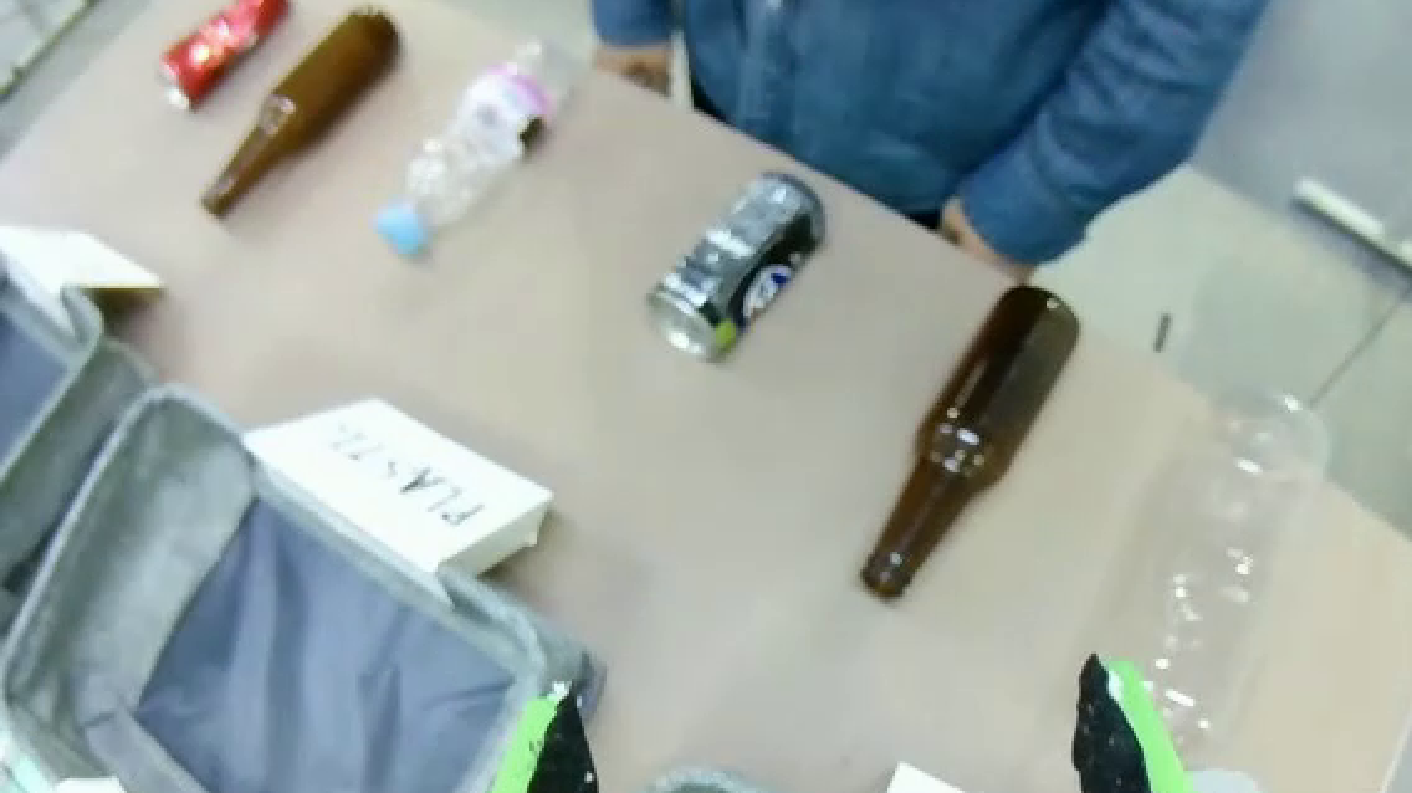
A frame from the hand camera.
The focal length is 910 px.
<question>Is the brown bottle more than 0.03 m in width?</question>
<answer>yep</answer>
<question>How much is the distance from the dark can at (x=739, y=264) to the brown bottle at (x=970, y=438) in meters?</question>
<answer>~0.160 m</answer>
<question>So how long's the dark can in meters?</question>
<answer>~0.123 m</answer>
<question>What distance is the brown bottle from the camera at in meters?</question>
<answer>~0.465 m</answer>
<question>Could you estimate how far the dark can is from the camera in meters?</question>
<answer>~0.496 m</answer>
